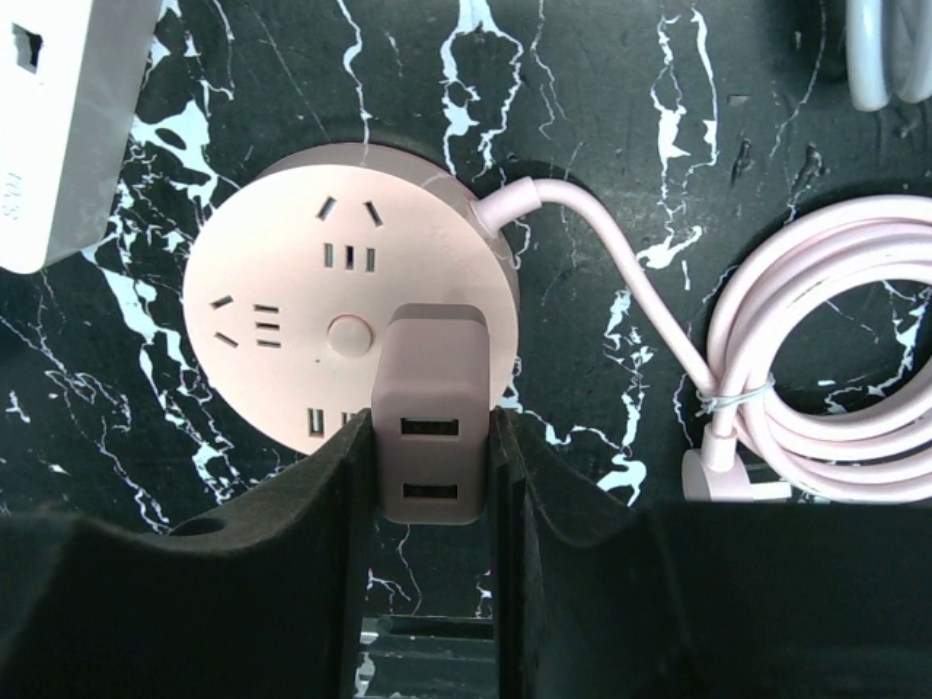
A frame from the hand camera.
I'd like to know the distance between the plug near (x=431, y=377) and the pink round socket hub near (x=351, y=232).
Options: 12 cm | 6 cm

6 cm

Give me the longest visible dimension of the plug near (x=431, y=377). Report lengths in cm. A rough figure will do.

6 cm

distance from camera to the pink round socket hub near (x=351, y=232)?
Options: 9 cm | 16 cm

16 cm

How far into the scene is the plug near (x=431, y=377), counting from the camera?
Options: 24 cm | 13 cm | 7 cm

13 cm

